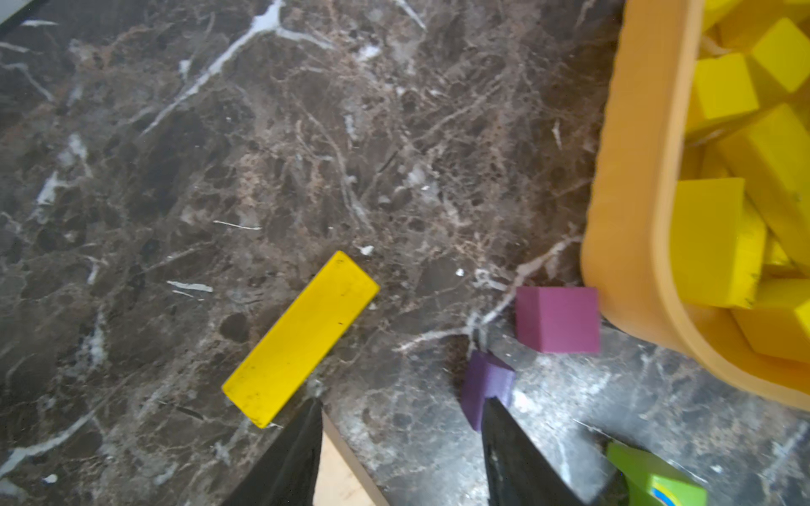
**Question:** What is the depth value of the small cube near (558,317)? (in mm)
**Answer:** approximately 138 mm

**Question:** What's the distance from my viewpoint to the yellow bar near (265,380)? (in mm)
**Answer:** approximately 146 mm

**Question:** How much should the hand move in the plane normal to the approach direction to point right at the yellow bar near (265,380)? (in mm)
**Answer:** 70 mm left, then 33 mm down

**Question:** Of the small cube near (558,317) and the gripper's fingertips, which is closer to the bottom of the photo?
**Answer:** the gripper's fingertips

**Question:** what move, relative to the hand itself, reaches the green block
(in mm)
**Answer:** 121 mm right, then 64 mm down, then 10 mm forward

